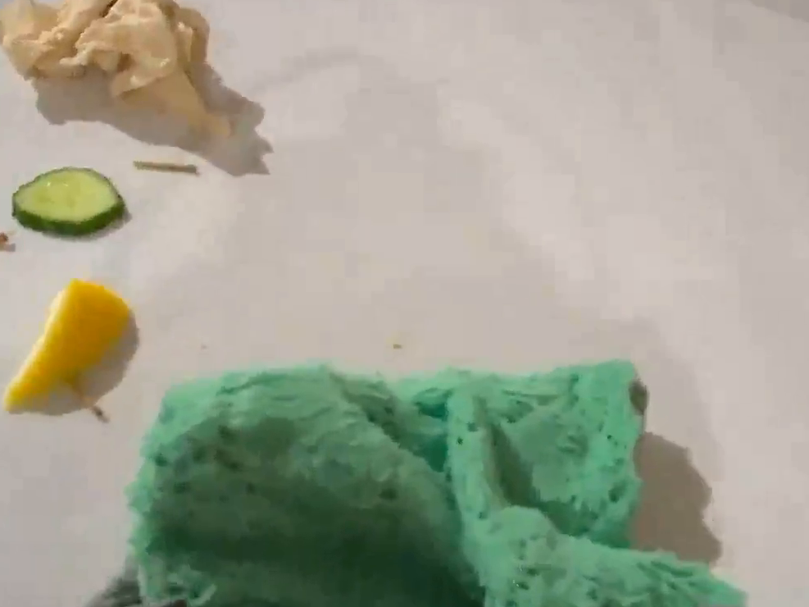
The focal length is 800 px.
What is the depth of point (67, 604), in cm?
14.4
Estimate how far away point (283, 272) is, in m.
0.214
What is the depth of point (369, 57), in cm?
30.6
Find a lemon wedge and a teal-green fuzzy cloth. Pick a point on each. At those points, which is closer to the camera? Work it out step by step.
Lemon wedge: pixel (88, 315), depth ≈ 18.1 cm
Teal-green fuzzy cloth: pixel (335, 518), depth ≈ 12.8 cm
Comparison: 12.8 < 18.1
Closer: teal-green fuzzy cloth
